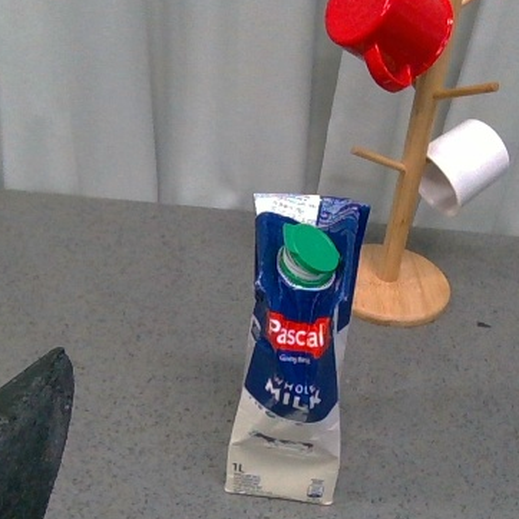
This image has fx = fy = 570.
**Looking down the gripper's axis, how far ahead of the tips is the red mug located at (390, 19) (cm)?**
35.0 cm more.

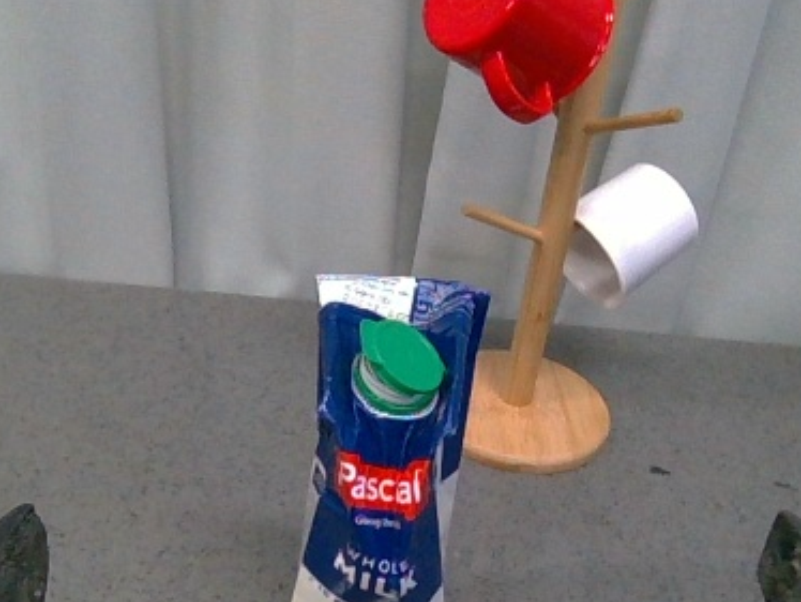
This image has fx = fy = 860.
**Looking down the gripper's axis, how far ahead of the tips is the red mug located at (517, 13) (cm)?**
34.9 cm more.

